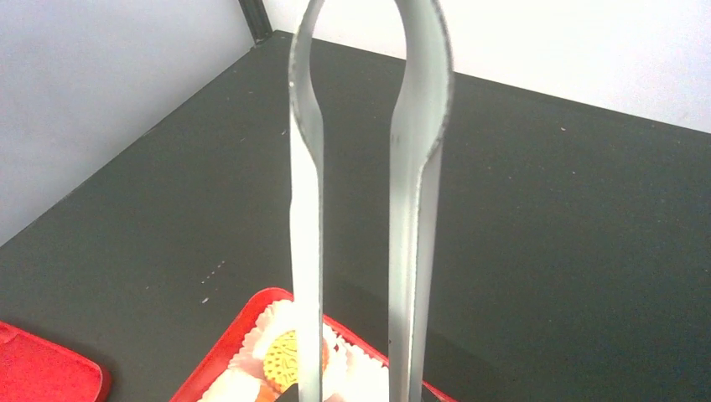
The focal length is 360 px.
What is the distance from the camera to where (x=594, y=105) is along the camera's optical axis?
16.77 inches

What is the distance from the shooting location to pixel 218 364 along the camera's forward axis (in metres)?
0.264

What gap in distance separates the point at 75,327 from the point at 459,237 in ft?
1.234

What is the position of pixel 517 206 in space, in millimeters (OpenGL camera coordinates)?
(159, -4, -345)

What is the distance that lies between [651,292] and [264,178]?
37.7cm

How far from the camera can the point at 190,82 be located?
0.595 m

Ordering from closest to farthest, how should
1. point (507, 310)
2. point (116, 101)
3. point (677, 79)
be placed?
point (507, 310), point (677, 79), point (116, 101)

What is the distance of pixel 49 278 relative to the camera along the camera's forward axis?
1.274 ft

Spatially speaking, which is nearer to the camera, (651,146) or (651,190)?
(651,190)

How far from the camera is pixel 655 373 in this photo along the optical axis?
0.248 metres

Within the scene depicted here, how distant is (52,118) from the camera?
0.458m

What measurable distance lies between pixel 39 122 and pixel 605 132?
26.11 inches

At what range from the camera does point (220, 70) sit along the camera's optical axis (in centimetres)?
63.4

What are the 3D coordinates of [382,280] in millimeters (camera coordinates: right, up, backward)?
(28, -70, -323)

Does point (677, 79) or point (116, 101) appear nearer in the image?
point (677, 79)

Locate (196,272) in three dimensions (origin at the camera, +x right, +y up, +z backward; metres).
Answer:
(-0.154, -0.070, -0.361)

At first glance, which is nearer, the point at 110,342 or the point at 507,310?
the point at 507,310

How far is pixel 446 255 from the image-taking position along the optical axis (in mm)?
327

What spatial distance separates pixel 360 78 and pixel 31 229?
0.460 meters

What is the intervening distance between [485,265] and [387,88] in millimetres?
277

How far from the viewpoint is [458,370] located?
27.0cm

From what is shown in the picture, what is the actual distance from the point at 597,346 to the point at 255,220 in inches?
12.62

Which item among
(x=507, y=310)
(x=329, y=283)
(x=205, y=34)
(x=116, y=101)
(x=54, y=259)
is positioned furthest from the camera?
(x=205, y=34)
